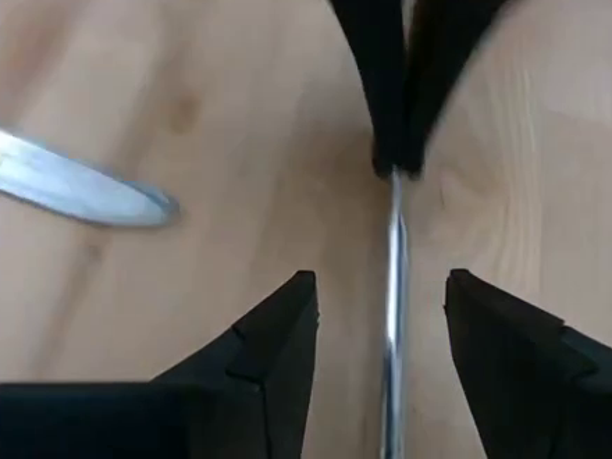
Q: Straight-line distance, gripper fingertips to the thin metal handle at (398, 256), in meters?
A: 0.043 m
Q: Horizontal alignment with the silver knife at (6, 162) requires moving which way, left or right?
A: left
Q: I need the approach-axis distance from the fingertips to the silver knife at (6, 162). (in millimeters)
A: 52 mm
